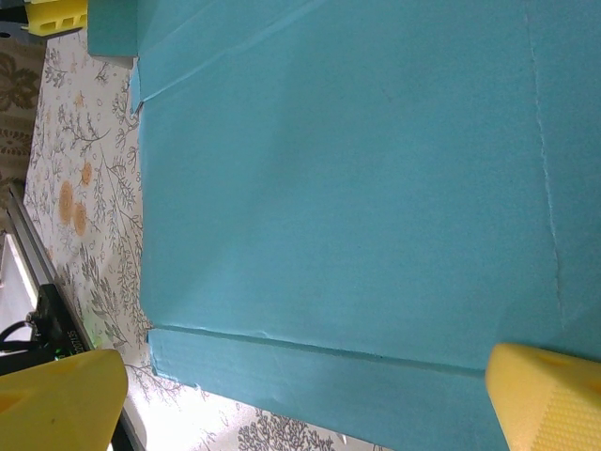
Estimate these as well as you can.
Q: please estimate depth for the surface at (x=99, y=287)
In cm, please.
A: about 27.5 cm
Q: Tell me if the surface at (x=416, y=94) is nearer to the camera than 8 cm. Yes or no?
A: no
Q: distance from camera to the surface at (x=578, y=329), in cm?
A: about 8.4 cm
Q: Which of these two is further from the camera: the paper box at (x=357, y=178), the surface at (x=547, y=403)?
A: the paper box at (x=357, y=178)
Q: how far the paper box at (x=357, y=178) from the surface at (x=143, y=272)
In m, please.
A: about 0.160 m
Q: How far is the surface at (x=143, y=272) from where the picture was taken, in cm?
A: about 22.3 cm
